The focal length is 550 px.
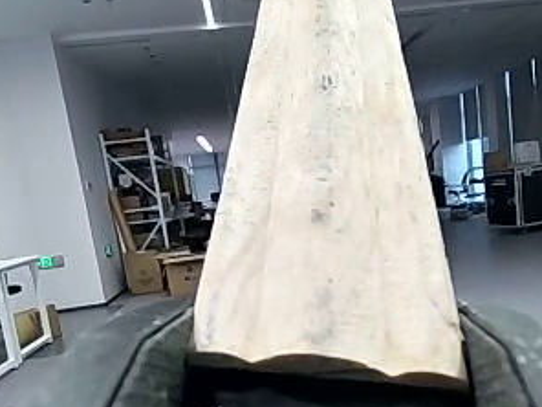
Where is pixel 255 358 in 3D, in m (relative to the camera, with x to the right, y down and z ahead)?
(-0.002, 0.022, 0.078)

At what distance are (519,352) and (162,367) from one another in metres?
0.05

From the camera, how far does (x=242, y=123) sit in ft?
0.39

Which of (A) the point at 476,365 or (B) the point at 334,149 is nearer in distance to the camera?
(A) the point at 476,365

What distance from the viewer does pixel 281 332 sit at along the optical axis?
8.0 centimetres

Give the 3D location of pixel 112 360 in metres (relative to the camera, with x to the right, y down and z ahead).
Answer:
(-0.020, 0.020, 0.073)

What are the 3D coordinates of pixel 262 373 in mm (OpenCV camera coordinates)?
(-1, 25, 79)

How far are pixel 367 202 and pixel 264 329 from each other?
0.03 metres

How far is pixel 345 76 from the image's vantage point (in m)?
0.12

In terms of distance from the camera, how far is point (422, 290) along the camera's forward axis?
0.275ft

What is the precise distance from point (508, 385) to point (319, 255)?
3.5cm

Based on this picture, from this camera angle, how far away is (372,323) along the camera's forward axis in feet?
0.26

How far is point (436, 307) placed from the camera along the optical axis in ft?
0.27

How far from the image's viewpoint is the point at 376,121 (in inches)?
4.52

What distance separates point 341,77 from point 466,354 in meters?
0.07

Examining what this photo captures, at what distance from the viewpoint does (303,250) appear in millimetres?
90

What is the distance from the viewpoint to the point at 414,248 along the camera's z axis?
91mm

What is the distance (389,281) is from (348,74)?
0.06m

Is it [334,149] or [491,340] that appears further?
[334,149]
